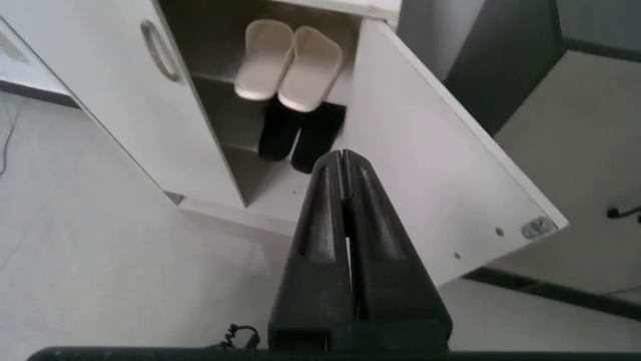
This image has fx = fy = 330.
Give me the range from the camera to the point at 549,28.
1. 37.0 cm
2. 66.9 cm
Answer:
1
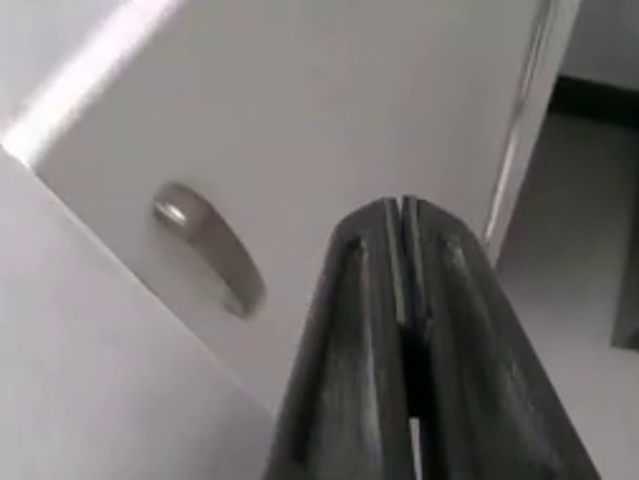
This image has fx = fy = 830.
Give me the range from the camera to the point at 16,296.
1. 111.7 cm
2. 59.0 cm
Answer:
1
